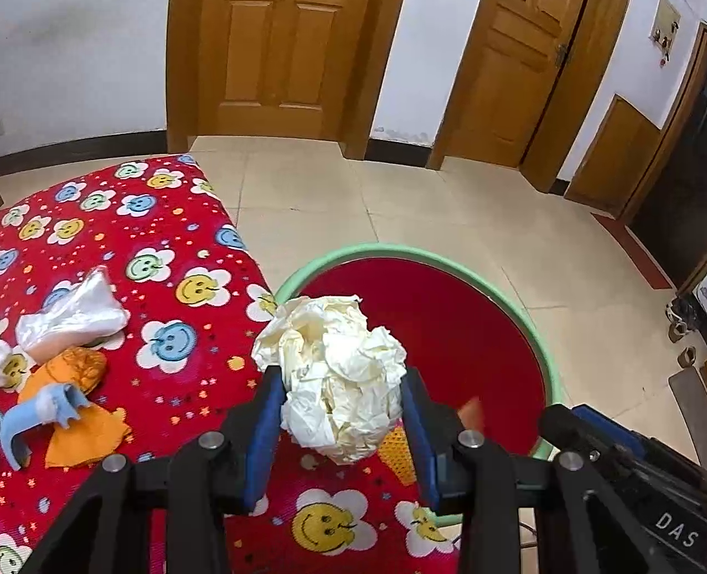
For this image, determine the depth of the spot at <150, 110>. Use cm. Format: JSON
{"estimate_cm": 121.6}
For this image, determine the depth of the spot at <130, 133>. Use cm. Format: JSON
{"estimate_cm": 124.8}
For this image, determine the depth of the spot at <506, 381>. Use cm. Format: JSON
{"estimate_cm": 29.3}
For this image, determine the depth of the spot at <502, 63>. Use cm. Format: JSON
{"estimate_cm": 152.0}
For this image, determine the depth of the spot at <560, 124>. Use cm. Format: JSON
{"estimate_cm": 172.3}
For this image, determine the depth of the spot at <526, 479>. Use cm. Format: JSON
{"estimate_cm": 6.4}
